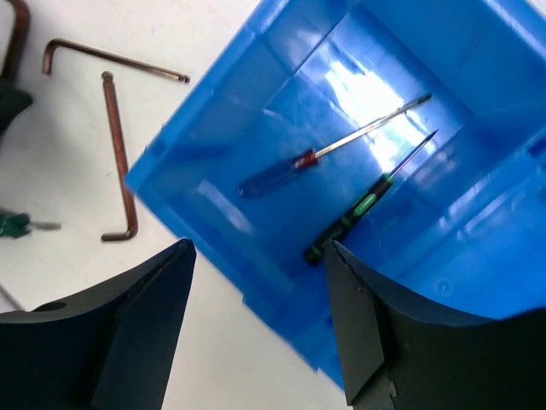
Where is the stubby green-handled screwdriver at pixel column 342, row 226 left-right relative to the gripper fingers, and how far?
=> right: 64 mm
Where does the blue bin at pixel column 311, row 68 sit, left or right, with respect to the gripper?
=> right
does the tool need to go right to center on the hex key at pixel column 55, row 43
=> no
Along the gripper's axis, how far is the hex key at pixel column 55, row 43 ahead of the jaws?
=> 230 mm
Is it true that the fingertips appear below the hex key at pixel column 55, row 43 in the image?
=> yes
